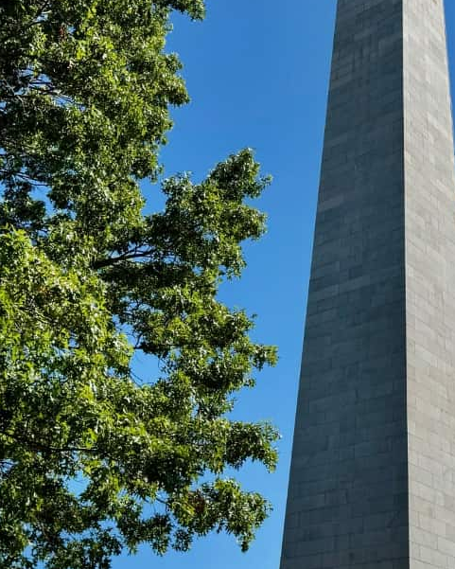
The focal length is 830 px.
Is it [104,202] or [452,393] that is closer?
[104,202]

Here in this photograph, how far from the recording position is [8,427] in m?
10.0

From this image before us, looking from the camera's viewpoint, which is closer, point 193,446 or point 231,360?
point 193,446

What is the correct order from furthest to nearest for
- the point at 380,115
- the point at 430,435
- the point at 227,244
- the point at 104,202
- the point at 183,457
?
the point at 380,115, the point at 430,435, the point at 227,244, the point at 104,202, the point at 183,457

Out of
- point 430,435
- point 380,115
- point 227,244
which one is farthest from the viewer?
point 380,115

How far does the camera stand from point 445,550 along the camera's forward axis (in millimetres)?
22129

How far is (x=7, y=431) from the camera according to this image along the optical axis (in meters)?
9.99

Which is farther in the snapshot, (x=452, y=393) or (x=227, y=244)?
(x=452, y=393)

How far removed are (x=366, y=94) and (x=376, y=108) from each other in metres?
0.96

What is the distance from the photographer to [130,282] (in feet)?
51.8

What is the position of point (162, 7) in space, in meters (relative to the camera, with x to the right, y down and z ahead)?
(-1.30, -5.65, 17.47)

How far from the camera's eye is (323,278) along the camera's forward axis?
26947mm

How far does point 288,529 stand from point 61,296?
15.9 metres

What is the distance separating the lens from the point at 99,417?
9670mm

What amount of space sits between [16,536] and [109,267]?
5703 millimetres

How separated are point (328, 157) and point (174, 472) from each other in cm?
1933

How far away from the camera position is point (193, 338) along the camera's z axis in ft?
49.8

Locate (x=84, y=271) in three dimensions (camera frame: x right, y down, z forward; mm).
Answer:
(-2043, -181, 12244)

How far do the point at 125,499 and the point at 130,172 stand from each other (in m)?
7.17

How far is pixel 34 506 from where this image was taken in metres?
10.5

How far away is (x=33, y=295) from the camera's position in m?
10.1

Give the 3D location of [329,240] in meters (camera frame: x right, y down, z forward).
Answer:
(3.41, -1.47, 27.42)

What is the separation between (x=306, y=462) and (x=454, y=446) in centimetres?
448
